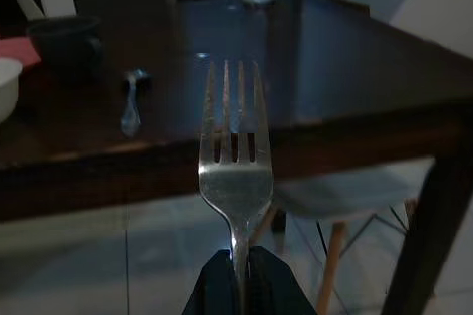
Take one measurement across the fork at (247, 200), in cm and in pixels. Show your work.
True span ≈ 1.8 cm
Edges: (208, 203), (271, 199)
Span in the image = sqrt((271 - 208)^2 + (203 - 199)^2) = 63 px
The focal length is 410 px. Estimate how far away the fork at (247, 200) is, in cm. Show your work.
Distance from the camera = focal length * true span / span in the image = 410 * 1.8 / 63 = 11.7 cm
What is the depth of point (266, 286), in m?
0.083
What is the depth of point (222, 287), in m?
0.083
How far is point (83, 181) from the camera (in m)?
0.369
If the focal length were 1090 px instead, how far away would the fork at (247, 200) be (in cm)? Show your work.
Distance from the camera = focal length * true span / span in the image = 1090 * 1.8 / 63 = 31.1 cm
